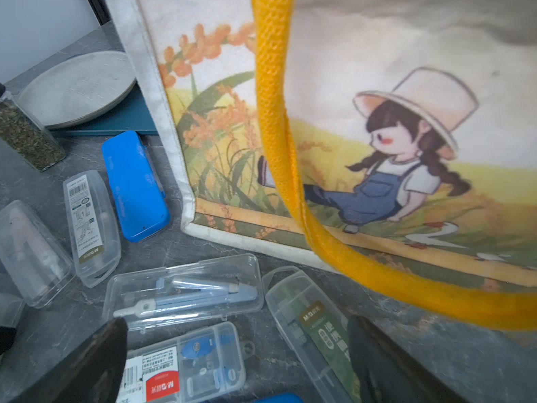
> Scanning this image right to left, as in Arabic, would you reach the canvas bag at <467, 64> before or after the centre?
before
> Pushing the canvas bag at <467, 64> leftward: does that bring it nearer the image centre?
yes
